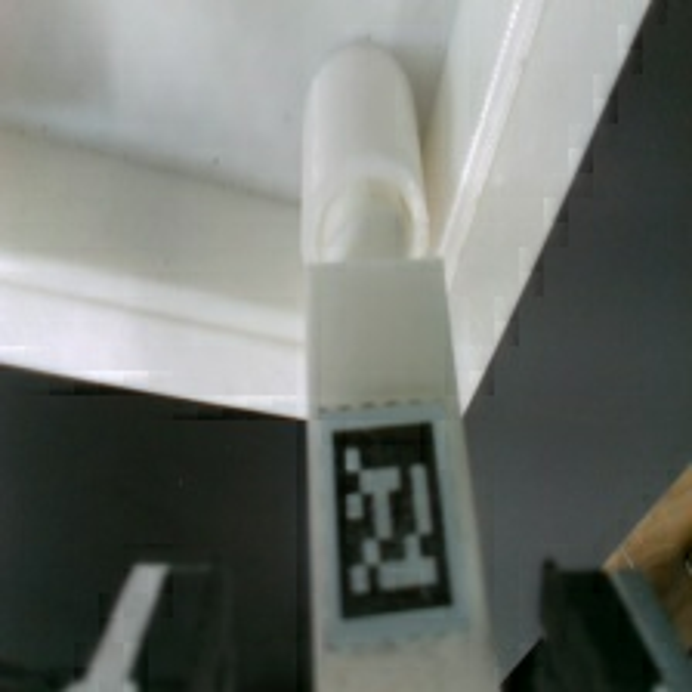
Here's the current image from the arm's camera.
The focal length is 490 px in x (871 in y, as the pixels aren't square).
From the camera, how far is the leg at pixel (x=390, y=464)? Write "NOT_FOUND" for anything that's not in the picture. 7.6 cm
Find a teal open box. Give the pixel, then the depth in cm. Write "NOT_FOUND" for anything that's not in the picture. NOT_FOUND
